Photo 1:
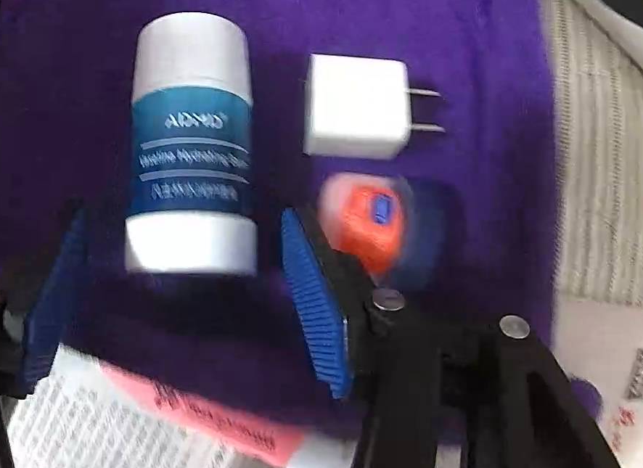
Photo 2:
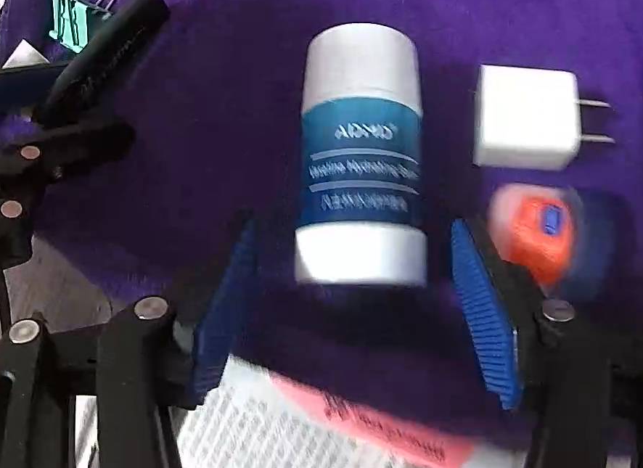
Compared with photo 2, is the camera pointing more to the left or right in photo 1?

Right.

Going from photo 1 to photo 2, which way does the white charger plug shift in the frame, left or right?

Right.

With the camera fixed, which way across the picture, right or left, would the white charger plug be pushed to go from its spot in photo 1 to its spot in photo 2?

Right.

